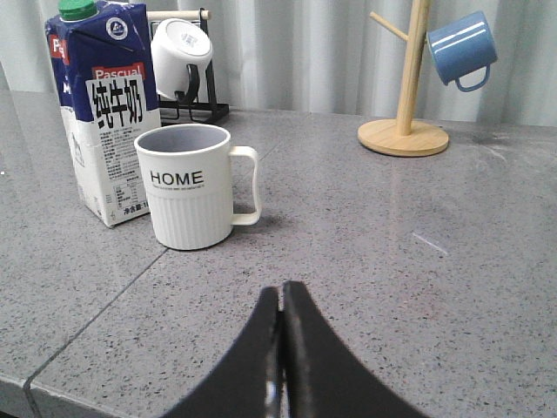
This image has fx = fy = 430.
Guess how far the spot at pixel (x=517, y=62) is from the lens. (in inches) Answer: 27.9 inches
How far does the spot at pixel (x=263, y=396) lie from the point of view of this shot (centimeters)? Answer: 6.6 centimeters
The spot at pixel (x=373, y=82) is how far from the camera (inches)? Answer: 30.5 inches
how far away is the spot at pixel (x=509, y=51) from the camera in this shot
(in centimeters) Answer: 70.0 centimeters
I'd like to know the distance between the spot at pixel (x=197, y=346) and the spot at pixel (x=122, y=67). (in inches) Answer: 9.7 inches
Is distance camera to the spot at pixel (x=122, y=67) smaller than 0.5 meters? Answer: Yes
